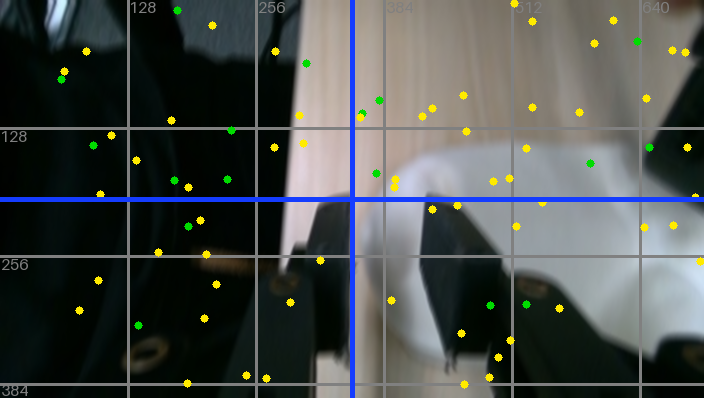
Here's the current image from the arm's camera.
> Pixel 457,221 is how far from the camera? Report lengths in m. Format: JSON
{"value_m": 0.083}
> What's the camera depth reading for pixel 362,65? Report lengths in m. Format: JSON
{"value_m": 0.168}
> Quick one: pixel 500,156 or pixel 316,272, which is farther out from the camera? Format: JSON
{"value": "pixel 500,156"}
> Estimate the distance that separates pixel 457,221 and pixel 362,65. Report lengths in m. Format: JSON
{"value_m": 0.110}
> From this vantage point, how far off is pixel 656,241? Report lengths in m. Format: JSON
{"value_m": 0.138}
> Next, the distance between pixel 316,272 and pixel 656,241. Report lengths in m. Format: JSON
{"value_m": 0.141}
